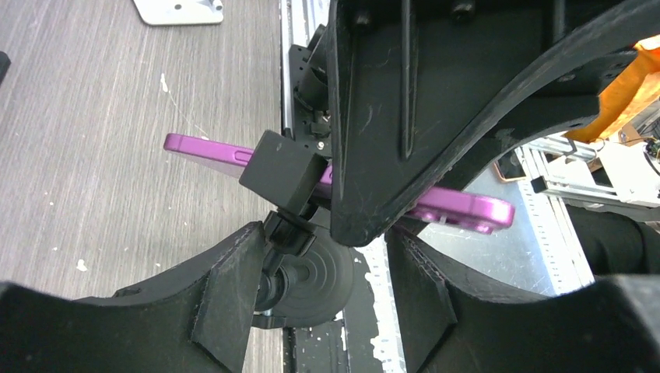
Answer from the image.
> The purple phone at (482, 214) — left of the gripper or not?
no
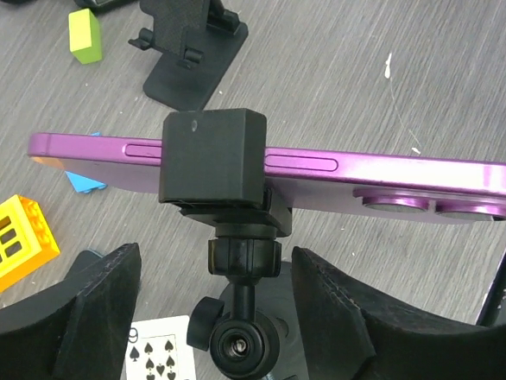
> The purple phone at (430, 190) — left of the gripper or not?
no
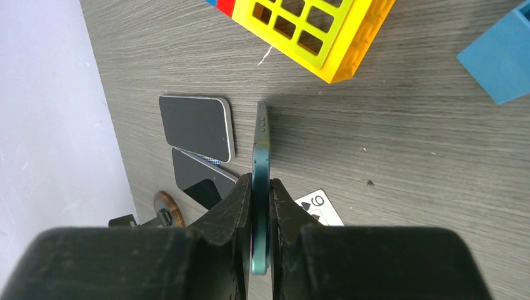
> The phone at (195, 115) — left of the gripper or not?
yes
